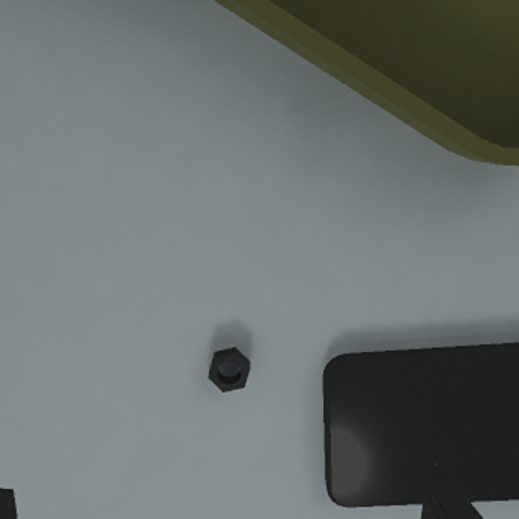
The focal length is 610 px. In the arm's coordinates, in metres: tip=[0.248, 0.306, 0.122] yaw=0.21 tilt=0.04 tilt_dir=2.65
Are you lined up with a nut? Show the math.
Nut: at (229, 381)
Spot straight below the gripper: (225, 359)
Gap right in the image: about 0.001 m
Gap up in the image: about -0.008 m
Image right, in the arm's axes = (cos(yaw), sin(yaw)) = (cos(0.21), sin(0.21)) = (0.978, 0.208)
Image up, in the arm's axes = (-sin(yaw), cos(yaw)) = (-0.208, 0.978)
Move = gap right * image right + gap up * image up = 0.001 * (0.978, 0.208) + (-0.008) * (-0.208, 0.978) = (0.003, -0.008) m
New position = tip + move = (0.248, 0.306) + (0.003, -0.008) = (0.251, 0.298) m
Distance to move = sqrt(0.003^2 + (-0.008)^2) = 0.009 m
Lined up (within 0.02 m)? 0.009 < 0.02, so yes
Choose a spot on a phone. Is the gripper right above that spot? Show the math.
Phone: at (507, 420)
Spot straight below the gripper: (225, 359)
Gap right in the image: about 0.120 m
Gap up in the image: about -0.022 m
Image right, in the arm's axes = (cos(yaw), sin(yaw)) = (cos(0.21), sin(0.21)) = (0.978, 0.208)
Image up, in the arm's axes = (-sin(yaw), cos(yaw)) = (-0.208, 0.978)
Move = gap right * image right + gap up * image up = 0.120 * (0.978, 0.208) + (-0.022) * (-0.208, 0.978) = (0.122, 0.003) m
New position = tip + move = (0.248, 0.306) + (0.122, 0.003) = (0.370, 0.309) m
Distance to move = sqrt(0.122^2 + 0.003^2) = 0.122 m
Lined up (within 0.02 m)? 0.122 >= 0.02, so no
